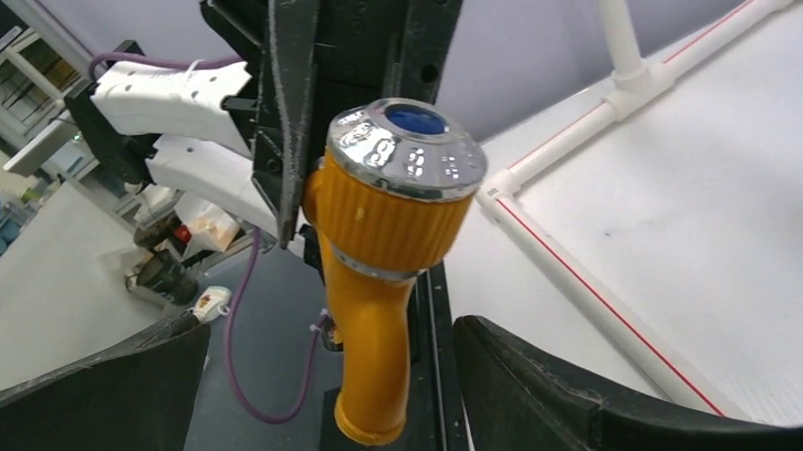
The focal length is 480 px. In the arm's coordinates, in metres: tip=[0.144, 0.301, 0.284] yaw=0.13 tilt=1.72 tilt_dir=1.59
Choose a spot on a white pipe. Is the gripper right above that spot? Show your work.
White pipe: at (677, 378)
Spot straight below the gripper: below the picture
Offset right in the picture ≈ 0.098 m
Offset up in the picture ≈ 0.095 m
Picture right, in the arm's axes = (cos(yaw), sin(yaw)) = (cos(0.13), sin(0.13)) = (0.992, 0.130)
Picture up, in the arm's axes = (-sin(yaw), cos(yaw)) = (-0.130, 0.992)
Move = offset right × picture right + offset up × picture up = 0.098 × (0.992, 0.130) + 0.095 × (-0.130, 0.992) = (0.085, 0.107) m
Target = tip + move = (0.144, 0.301) + (0.085, 0.107) = (0.229, 0.408) m
Length of the move = √(0.085² + 0.107²) = 0.137 m
Lined up (within 0.02 m)? 0.137 ≥ 0.02, so no
